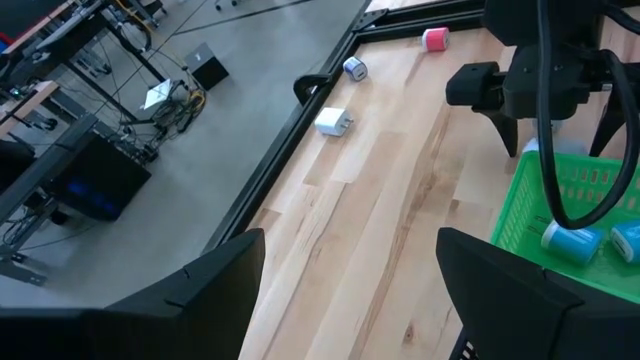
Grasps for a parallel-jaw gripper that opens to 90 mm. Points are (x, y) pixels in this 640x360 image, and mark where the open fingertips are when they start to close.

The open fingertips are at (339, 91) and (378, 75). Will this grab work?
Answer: No

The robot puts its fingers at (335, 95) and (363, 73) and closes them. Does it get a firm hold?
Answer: No

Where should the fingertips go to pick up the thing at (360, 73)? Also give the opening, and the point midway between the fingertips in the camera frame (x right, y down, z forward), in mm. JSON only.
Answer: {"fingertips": [[342, 84], [371, 62]], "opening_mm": 66, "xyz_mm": [62, -200, 590]}

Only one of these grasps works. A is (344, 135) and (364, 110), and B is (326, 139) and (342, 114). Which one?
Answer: B

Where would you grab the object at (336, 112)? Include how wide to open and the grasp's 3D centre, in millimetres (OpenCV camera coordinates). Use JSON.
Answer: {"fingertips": [[334, 143], [351, 110]], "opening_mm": 71, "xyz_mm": [32, -90, 519]}

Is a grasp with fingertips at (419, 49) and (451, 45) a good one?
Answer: Yes

